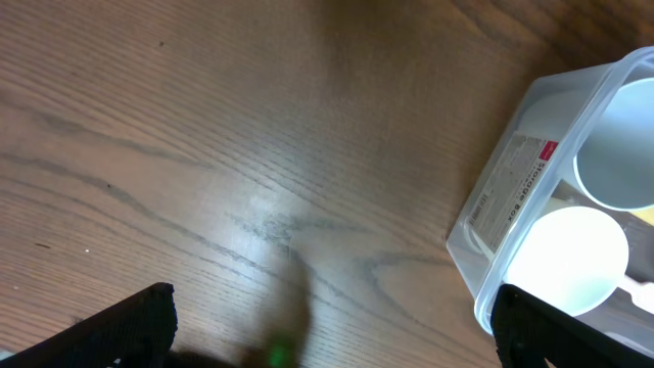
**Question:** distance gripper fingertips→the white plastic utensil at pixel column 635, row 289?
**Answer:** About 34.9 centimetres straight-line.

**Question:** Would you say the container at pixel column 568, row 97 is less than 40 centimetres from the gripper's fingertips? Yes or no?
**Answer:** yes

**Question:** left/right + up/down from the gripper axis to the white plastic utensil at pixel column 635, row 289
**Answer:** You'd move 27.7 centimetres right and 14.4 centimetres down.

